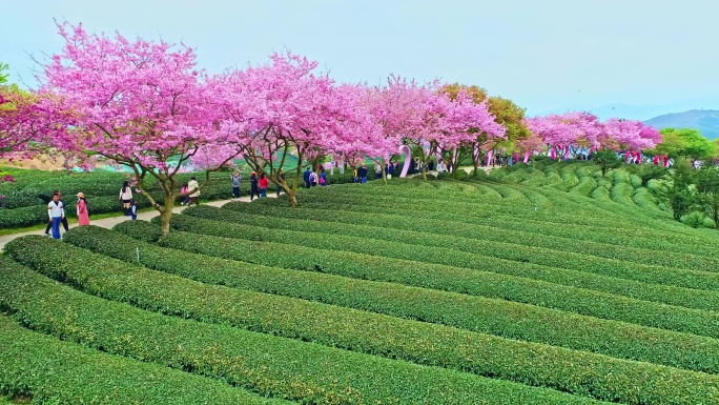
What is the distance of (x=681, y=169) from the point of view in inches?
1132

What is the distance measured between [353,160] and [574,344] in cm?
2149

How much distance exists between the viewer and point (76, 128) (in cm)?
1470

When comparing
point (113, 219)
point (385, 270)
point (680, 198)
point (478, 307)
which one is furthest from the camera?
point (680, 198)

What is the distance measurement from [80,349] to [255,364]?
337 cm

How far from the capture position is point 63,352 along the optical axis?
334 inches

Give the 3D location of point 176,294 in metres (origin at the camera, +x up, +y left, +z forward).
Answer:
(-2.22, 4.45, 11.40)

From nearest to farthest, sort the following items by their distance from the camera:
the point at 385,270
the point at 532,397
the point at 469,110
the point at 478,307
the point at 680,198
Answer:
the point at 532,397, the point at 478,307, the point at 385,270, the point at 680,198, the point at 469,110

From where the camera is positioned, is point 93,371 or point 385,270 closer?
point 93,371

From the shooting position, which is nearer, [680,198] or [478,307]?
[478,307]

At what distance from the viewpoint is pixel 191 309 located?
10.8 meters

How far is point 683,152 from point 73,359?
80509mm

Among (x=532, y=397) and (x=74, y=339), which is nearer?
(x=532, y=397)

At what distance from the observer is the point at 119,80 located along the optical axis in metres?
14.3

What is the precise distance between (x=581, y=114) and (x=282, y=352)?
68.1 meters

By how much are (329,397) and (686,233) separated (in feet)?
68.3

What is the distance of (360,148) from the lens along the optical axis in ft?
79.9

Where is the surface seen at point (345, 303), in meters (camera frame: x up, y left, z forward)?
(-2.56, 0.36, 11.89)

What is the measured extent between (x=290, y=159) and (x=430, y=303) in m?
57.6

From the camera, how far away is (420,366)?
337 inches

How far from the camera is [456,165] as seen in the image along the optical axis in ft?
130

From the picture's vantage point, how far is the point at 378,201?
2430 cm

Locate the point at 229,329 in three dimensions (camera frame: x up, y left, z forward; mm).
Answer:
(-2656, 2711, 9805)
